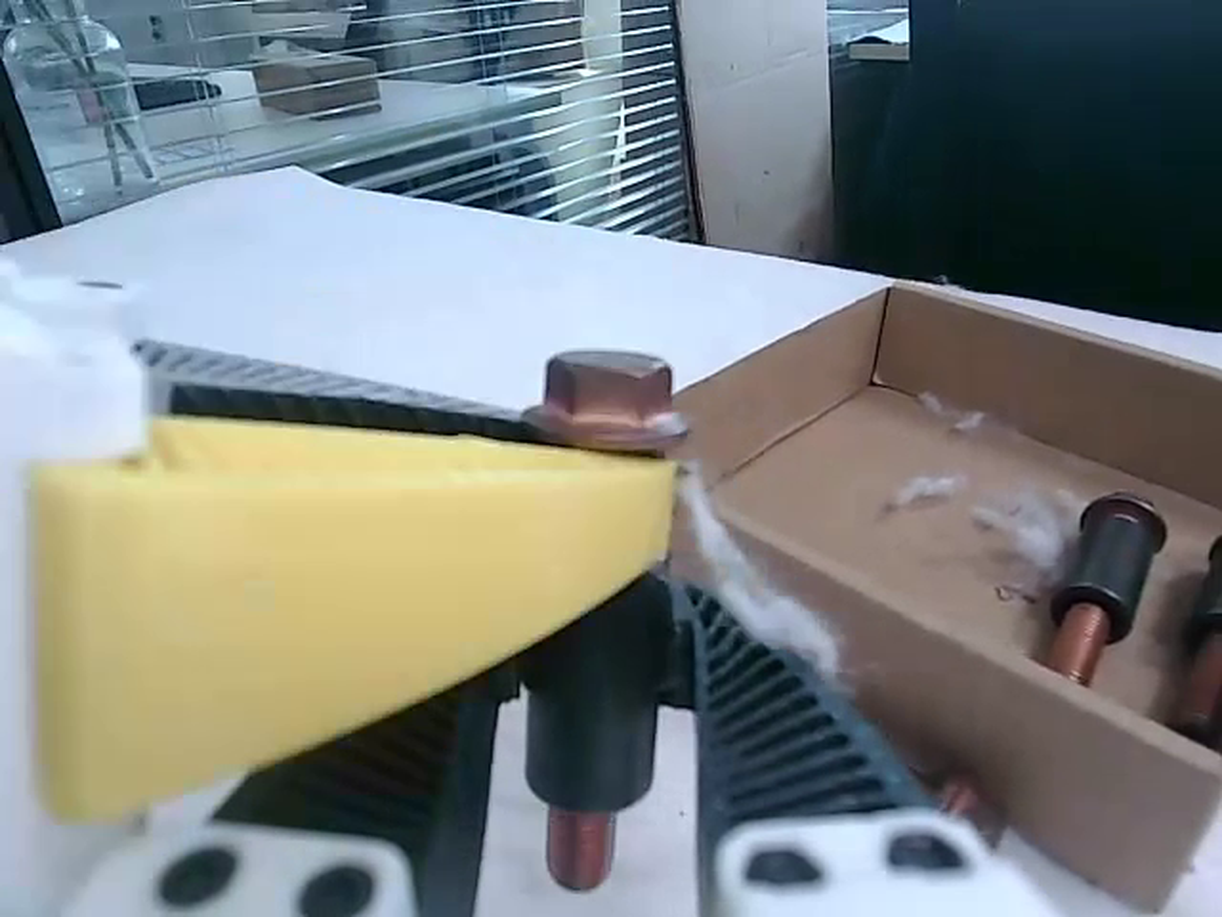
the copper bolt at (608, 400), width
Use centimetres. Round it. 2 centimetres
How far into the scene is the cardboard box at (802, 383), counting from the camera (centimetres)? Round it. 32 centimetres
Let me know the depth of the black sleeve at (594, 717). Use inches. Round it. 5 inches
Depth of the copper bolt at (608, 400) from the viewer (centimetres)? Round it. 11 centimetres
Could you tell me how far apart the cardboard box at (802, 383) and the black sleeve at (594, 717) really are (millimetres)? 221 millimetres
